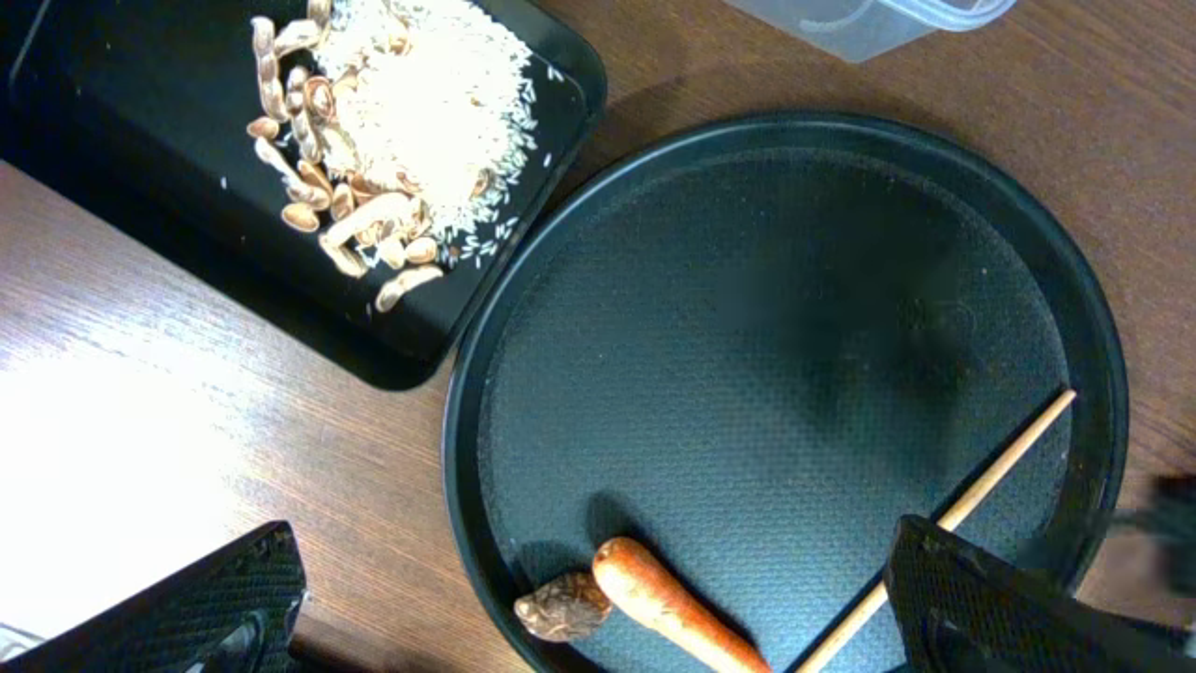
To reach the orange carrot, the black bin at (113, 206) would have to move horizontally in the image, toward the right.
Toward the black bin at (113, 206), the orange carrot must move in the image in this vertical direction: up.
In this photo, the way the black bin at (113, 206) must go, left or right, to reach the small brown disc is right.
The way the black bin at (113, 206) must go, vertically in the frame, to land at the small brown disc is down.
